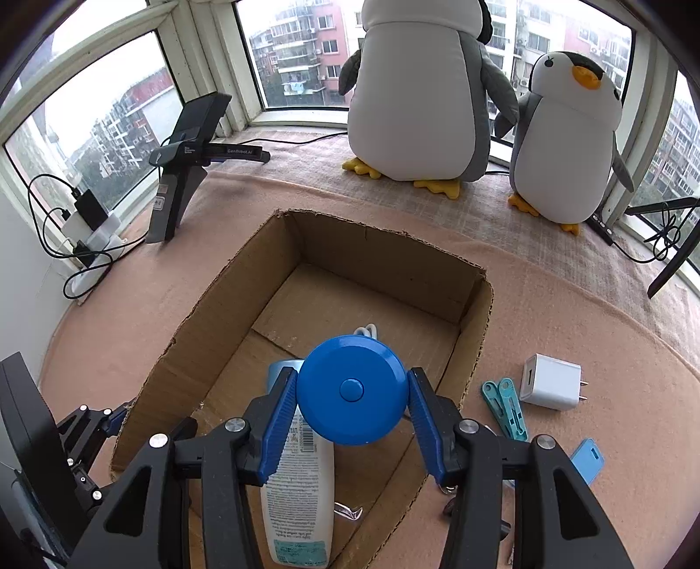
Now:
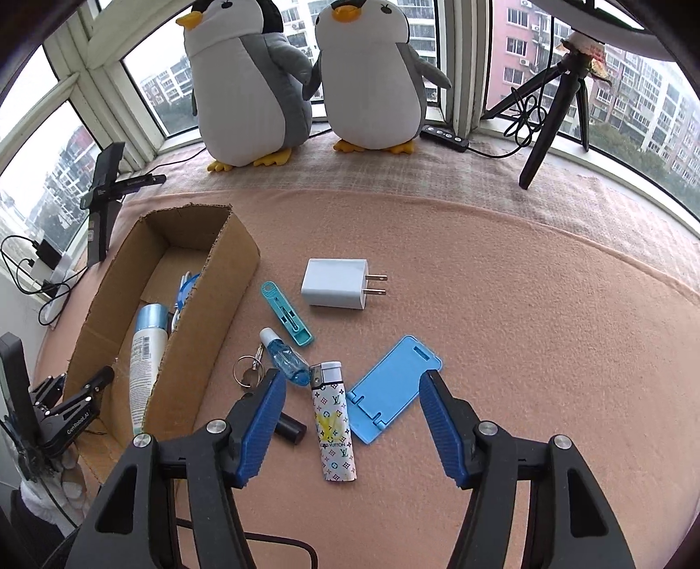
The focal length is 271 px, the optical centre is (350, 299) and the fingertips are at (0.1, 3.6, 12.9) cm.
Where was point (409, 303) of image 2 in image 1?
[590, 407]
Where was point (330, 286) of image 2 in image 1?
[556, 391]
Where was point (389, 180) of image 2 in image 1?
[567, 264]
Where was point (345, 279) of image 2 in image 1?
[565, 384]
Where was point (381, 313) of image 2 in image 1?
[573, 415]
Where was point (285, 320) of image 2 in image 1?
[513, 422]
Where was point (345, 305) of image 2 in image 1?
[557, 408]
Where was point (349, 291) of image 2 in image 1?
[568, 398]
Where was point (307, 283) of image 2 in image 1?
[537, 383]
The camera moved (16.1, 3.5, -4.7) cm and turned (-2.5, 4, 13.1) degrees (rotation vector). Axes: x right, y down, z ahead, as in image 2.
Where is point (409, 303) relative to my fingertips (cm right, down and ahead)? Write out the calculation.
Match in image 1: (590, 407)
Lens distortion: too large to triangulate
Depth ≈ 21.0 cm
Right of the camera = (x - centre x) × depth / focal length = (409 - 350) × 21.0 / 271 = 4.6 cm
Down from the camera = (y - centre y) × depth / focal length = (303 - 299) × 21.0 / 271 = 0.3 cm
From the fingertips = (right, down, depth) - fingertips = (4.6, 0.3, 21.0) - (0.1, 3.6, 12.9) = (4.5, -3.3, 8.1) cm
Between the fingers? no
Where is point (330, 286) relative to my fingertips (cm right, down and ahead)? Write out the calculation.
Match in image 1: (556, 391)
Lens distortion: too large to triangulate
Depth ≈ 20.1 cm
Right of the camera = (x - centre x) × depth / focal length = (330 - 350) × 20.1 / 271 = -1.5 cm
Down from the camera = (y - centre y) × depth / focal length = (286 - 299) × 20.1 / 271 = -1.0 cm
From the fingertips = (right, down, depth) - fingertips = (-1.5, -1.0, 20.1) - (0.1, 3.6, 12.9) = (-1.6, -4.6, 7.2) cm
Between the fingers? no
